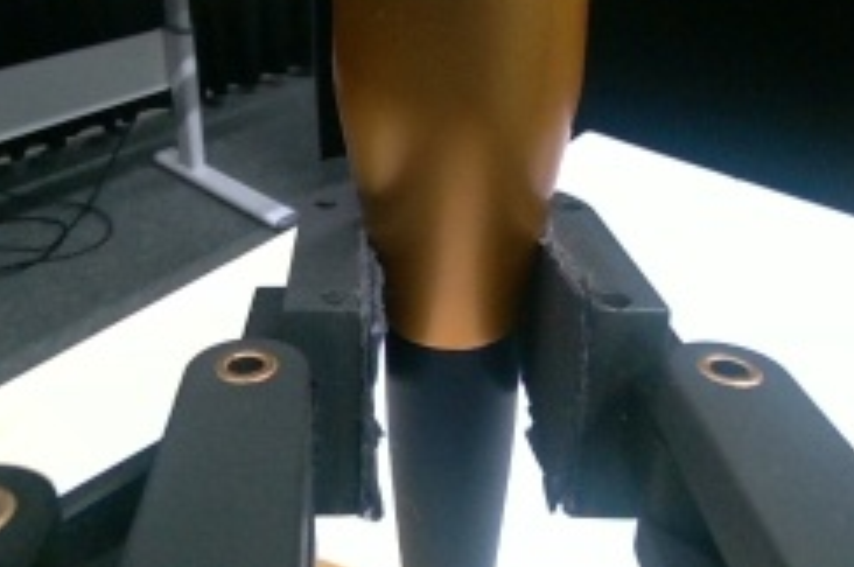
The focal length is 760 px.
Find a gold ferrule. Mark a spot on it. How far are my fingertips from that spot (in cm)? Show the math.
Where the fingertips would meet: pixel (439, 250), depth ≈ 11.4 cm
Gold ferrule: pixel (460, 5), depth ≈ 7.0 cm
Forward = object depth − fingertip depth = 7.0 − 11.4 = -4.4 cm
Right of the fingertips ≈ -0.2 cm
Down from the fingertips ≈ -2.5 cm
Distance = √(forward² + right² + down²) = √((-4.4)² + (-0.2)² + (-2.5)²) = 5.1 cm
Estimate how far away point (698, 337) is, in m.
0.421
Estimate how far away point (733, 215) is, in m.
0.537
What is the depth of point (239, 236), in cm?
179.3
